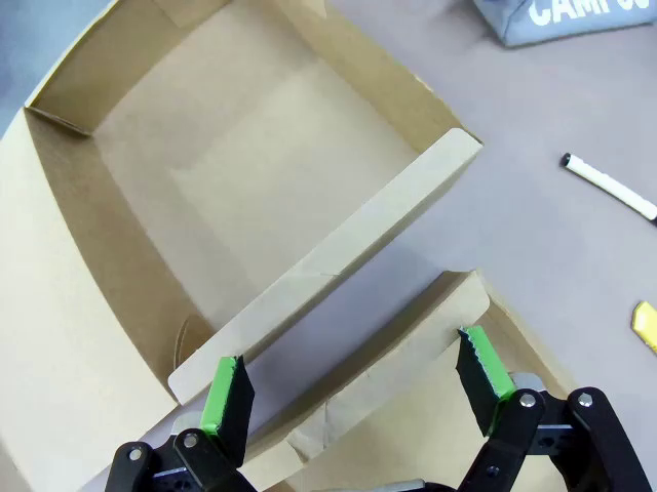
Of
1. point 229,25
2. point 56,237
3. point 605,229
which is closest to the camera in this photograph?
point 56,237

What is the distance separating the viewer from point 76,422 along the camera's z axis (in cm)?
17.1

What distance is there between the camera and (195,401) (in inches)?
6.31

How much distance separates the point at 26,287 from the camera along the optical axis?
0.178 m

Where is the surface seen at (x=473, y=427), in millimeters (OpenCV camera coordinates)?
(99, 121, 222)

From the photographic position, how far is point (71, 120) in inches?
9.36

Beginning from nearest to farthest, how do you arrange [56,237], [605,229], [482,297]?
[482,297]
[56,237]
[605,229]

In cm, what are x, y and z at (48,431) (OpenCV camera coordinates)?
(-18.3, 11.8, 17.3)

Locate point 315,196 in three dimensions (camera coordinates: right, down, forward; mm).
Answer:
(-9, -37, 245)

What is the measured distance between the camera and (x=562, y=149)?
0.225 m

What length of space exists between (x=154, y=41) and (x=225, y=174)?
0.427 feet

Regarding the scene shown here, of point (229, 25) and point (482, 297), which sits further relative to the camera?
point (229, 25)

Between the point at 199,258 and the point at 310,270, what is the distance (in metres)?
0.132

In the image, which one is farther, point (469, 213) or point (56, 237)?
point (469, 213)

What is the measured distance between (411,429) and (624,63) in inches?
13.76

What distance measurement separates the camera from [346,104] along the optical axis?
24.5 centimetres

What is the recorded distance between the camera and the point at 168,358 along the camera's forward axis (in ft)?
0.608

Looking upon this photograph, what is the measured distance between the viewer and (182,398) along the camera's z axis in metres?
0.157

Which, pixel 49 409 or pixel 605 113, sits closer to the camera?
pixel 49 409

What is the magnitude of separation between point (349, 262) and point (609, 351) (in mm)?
221

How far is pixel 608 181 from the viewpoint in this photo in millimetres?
215

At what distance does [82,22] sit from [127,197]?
0.826 ft

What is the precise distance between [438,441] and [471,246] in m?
0.135
